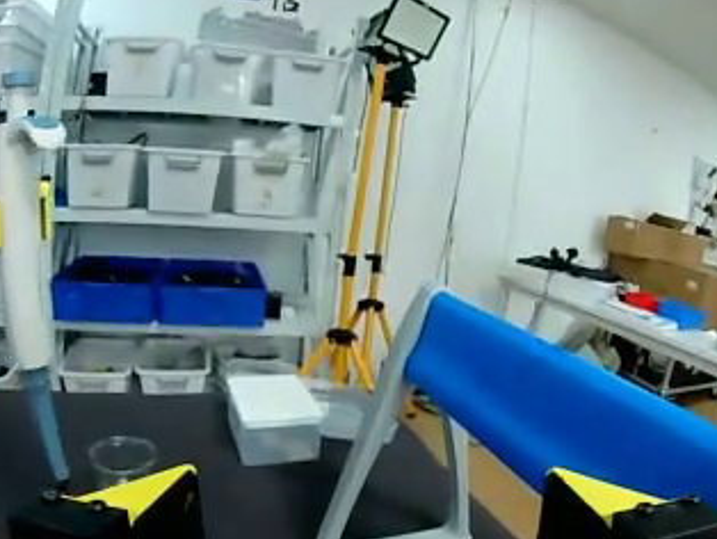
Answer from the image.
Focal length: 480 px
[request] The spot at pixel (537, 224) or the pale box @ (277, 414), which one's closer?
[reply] pale box @ (277, 414)
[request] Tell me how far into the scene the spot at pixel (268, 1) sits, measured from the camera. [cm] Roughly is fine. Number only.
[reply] 213
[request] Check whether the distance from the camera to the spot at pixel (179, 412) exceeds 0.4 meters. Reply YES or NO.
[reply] YES
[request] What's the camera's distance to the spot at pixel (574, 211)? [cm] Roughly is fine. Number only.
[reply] 300
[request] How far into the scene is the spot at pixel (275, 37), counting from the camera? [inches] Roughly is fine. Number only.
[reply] 85
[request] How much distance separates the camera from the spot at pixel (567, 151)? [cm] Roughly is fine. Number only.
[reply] 290
